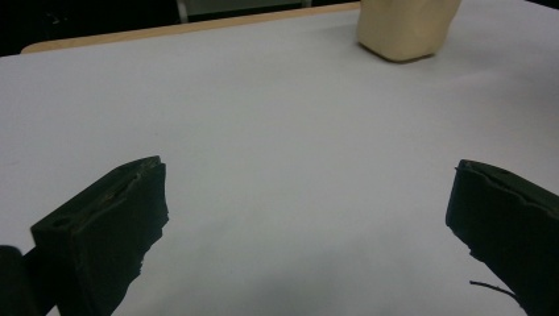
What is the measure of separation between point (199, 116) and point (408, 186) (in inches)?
6.73

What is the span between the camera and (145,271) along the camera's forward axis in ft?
0.476

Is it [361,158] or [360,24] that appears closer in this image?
[361,158]

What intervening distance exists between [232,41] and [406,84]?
21.5 centimetres

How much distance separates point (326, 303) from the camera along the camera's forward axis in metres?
0.136

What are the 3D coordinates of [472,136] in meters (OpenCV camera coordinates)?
(0.156, -0.018, 0.230)

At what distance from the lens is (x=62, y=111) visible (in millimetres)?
246

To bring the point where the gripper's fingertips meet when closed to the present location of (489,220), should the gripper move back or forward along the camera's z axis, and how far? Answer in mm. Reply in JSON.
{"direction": "back", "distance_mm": 39}

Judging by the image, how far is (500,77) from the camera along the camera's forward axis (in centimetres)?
30.3

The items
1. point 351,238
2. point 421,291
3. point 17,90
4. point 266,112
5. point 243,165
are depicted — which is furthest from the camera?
point 17,90

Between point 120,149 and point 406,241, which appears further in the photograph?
point 120,149

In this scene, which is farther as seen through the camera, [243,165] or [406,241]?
[243,165]

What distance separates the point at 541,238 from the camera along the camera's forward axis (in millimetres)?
62

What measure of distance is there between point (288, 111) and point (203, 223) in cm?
12.6

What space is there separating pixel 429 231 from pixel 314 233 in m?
0.067

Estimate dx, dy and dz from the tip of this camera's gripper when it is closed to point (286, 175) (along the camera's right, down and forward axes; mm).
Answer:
(-5, 4, 81)

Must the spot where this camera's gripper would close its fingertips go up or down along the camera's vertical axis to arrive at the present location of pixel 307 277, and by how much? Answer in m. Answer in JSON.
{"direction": "down", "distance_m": 0.053}

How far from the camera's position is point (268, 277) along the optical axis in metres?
0.145

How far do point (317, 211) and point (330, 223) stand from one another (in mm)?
11

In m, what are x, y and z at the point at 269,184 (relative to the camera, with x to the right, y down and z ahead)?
(-0.007, 0.018, 0.189)

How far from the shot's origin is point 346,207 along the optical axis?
0.177 m

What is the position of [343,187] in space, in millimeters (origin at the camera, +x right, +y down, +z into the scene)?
(42, 19, 188)

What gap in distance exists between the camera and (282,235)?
162mm

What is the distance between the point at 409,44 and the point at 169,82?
0.833 feet

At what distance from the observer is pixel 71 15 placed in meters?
1.462

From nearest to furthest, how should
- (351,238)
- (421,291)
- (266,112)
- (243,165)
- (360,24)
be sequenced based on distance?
(421,291)
(351,238)
(243,165)
(266,112)
(360,24)

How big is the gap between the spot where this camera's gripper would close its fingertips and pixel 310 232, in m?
0.062
